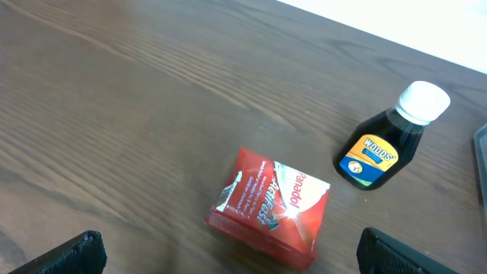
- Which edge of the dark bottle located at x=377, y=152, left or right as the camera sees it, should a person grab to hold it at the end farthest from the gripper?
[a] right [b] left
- a
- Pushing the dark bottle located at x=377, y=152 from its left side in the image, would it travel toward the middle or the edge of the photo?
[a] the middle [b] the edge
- b
